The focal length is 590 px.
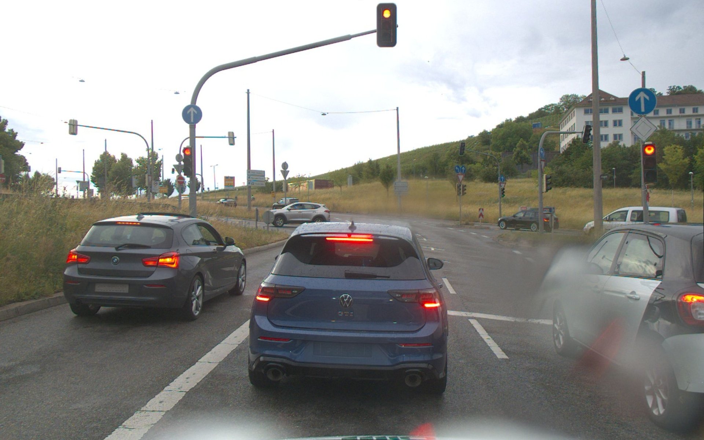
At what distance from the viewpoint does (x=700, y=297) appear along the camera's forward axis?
174 inches

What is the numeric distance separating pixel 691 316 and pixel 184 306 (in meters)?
6.14

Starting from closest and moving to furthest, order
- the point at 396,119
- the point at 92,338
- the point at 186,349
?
the point at 186,349, the point at 92,338, the point at 396,119

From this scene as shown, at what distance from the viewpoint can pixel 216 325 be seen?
8.03 metres

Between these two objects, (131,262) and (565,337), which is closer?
(565,337)

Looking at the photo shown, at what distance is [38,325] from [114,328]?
1.02 meters

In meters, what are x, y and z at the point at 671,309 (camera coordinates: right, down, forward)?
(2.44, 0.69, 4.59)

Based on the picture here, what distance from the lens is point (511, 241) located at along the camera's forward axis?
27.2 meters

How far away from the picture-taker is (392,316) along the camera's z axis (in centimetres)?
469

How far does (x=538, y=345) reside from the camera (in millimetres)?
7418

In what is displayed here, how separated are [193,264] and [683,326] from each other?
6122 millimetres

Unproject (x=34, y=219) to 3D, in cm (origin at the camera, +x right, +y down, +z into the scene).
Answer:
(-585, 4, 1072)

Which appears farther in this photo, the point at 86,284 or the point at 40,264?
the point at 40,264

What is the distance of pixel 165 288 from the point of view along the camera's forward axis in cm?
777

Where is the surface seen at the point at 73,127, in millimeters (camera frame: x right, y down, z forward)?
(-19297, -5739, 40116)

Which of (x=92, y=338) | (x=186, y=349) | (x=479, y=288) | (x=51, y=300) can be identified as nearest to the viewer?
(x=186, y=349)

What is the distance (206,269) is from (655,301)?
20.5 ft

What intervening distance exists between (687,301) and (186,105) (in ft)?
51.9

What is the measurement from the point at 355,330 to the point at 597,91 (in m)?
26.5

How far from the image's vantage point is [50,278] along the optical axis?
33.0ft

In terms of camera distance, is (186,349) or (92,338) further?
(92,338)

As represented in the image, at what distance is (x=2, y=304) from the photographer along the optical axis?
327 inches

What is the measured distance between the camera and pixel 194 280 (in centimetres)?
822
